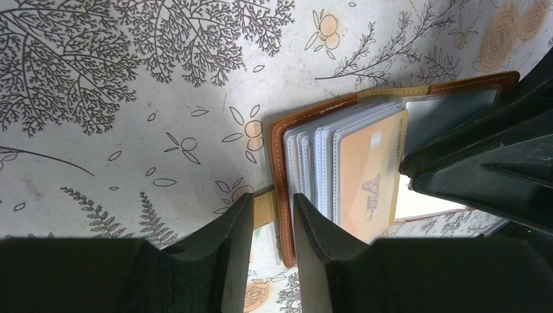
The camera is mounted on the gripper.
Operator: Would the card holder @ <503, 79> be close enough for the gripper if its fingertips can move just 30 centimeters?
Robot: Yes
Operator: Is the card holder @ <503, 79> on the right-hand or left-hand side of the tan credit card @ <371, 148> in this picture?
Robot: Right
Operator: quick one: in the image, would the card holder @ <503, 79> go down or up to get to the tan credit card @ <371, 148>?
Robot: Down
